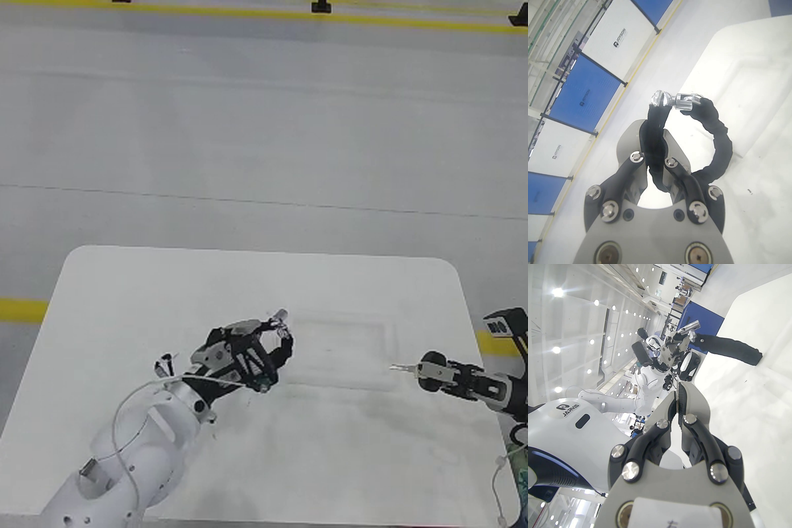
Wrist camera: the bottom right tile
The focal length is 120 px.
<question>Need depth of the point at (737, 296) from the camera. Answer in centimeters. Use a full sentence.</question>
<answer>Seen from the camera, the point at (737, 296) lies at a depth of 180.2 centimeters.</answer>
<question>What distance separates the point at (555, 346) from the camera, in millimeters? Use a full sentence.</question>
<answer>From where the picture was taken, the point at (555, 346) is about 3230 millimeters away.</answer>
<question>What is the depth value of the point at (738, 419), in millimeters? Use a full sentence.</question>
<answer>The point at (738, 419) sits 365 millimeters from the camera.</answer>
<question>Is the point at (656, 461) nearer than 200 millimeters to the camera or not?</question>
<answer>yep</answer>
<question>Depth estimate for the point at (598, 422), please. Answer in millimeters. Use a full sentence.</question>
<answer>From the lens, the point at (598, 422) is about 516 millimeters away.</answer>
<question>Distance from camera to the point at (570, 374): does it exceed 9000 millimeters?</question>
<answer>nope</answer>
